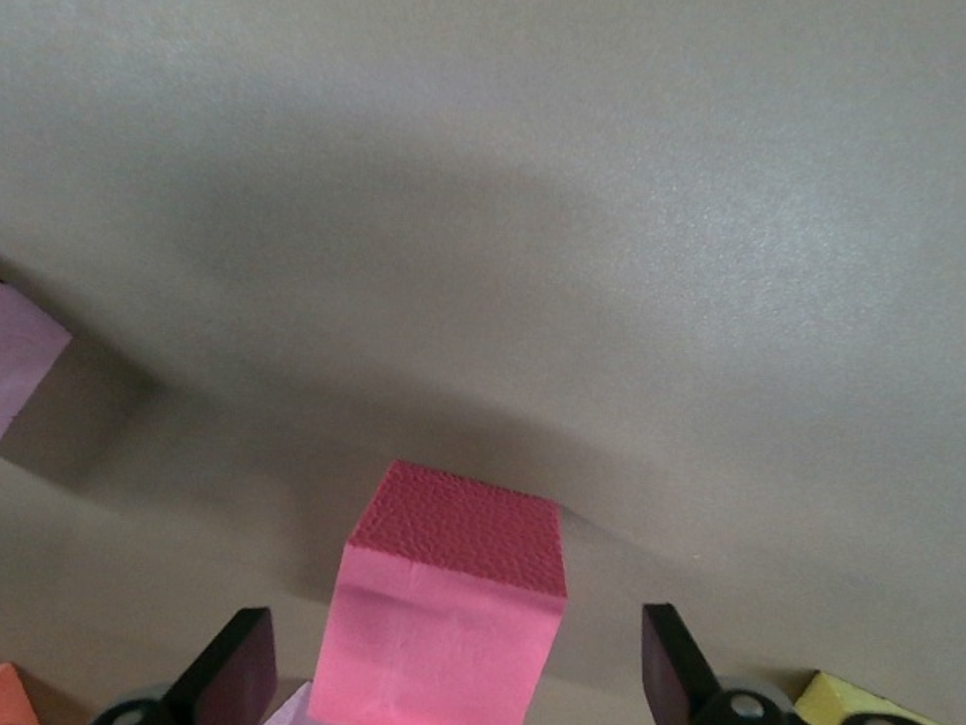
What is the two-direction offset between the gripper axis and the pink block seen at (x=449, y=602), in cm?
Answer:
Left: 0.2 centimeters / up: 0.4 centimeters.
